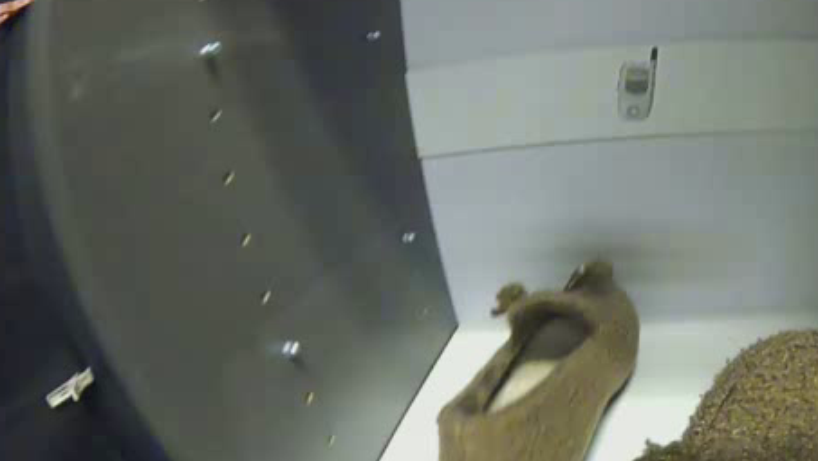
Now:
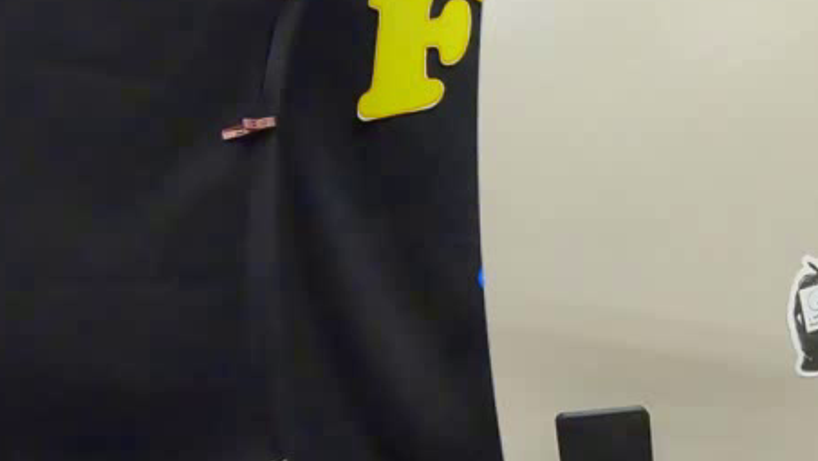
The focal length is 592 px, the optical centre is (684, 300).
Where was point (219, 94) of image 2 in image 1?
out of view
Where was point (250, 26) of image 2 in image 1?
out of view
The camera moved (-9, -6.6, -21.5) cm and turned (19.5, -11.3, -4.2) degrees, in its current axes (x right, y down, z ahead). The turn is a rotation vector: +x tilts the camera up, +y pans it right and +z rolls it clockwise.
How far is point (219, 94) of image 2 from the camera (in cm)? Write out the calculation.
Same point in image 1: out of view, so can't triangulate
Estimated depth ≈ 67.8 cm
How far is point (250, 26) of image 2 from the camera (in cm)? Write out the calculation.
Same point in image 1: out of view, so can't triangulate
Estimated depth ≈ 70.3 cm
